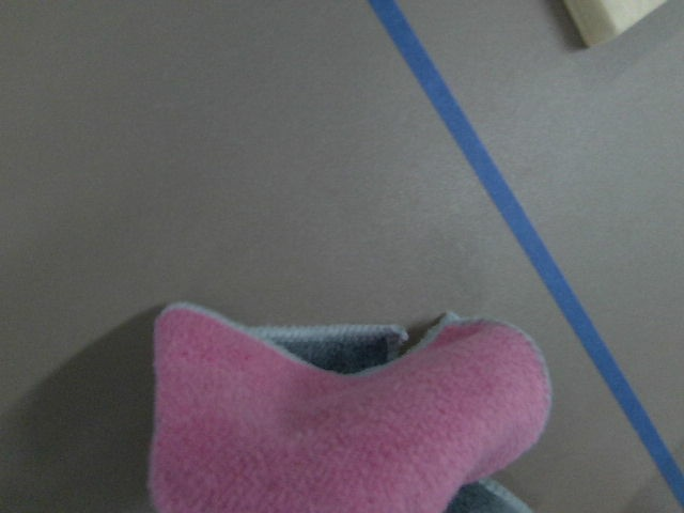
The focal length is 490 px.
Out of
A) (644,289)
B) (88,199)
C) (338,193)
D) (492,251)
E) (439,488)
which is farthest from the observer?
(644,289)

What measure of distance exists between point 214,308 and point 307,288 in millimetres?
34

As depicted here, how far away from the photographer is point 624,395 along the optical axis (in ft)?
0.77

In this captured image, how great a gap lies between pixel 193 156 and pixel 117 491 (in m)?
0.12

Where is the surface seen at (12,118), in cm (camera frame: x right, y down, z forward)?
(-10.3, -4.3, 15.4)

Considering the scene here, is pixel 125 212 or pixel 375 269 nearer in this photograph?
pixel 125 212

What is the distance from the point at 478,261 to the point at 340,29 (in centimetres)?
10.7

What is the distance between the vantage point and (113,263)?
0.537 feet

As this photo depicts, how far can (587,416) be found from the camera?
228 mm

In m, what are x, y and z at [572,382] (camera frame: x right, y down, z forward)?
(0.104, 0.058, 0.225)

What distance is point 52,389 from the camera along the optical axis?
159 millimetres

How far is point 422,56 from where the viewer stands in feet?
0.65

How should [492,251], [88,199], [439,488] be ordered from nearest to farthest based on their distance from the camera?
[439,488], [88,199], [492,251]

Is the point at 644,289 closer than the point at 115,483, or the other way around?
the point at 115,483

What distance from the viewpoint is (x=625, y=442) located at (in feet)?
0.77

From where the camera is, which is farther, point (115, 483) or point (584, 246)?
point (584, 246)

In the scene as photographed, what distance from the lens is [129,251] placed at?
0.542ft

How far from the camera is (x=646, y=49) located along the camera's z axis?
0.23m

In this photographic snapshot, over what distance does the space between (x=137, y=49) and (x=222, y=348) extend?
104mm

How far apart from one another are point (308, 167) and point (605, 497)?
0.680ft

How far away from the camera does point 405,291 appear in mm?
197

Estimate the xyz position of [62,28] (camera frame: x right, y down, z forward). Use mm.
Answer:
(-90, -73, 158)

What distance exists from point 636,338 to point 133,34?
0.819 feet
